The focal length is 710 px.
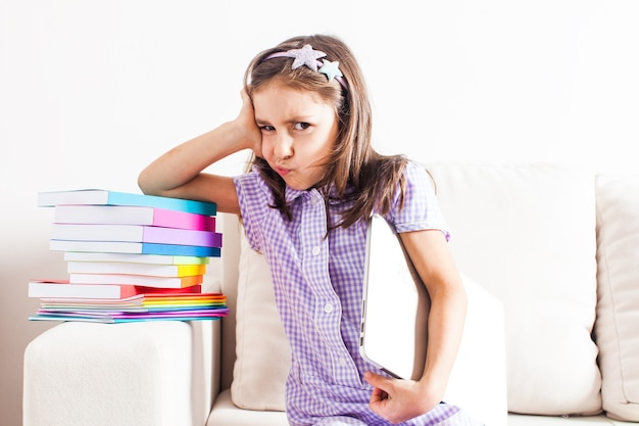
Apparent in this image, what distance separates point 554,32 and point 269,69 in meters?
0.88

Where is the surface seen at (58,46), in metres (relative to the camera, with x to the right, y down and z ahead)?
(-0.61, -0.39, 1.66)

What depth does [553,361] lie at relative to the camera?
1.35m

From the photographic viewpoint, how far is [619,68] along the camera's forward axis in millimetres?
1681

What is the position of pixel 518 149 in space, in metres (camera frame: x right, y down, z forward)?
(0.47, -0.15, 1.68)

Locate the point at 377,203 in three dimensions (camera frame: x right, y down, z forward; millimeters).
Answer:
(92, -15, 1132)

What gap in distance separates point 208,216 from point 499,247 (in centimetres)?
57

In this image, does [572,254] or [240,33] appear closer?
[572,254]

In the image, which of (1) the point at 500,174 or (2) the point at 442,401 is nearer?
(2) the point at 442,401

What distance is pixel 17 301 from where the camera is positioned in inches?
65.4

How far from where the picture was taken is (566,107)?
168cm

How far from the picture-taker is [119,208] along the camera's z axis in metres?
1.13

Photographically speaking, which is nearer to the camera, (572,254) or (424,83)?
(572,254)

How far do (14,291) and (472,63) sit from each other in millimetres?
1198

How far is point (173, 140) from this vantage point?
1658 millimetres

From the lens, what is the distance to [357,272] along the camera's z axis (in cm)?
116

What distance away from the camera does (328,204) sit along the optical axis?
1181 mm

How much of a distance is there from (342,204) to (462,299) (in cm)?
25

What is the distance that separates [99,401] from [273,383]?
18.3 inches

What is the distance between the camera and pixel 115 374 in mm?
952

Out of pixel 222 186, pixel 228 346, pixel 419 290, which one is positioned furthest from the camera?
pixel 228 346

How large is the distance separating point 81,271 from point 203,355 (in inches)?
10.3

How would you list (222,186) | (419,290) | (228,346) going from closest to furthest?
(419,290) → (222,186) → (228,346)
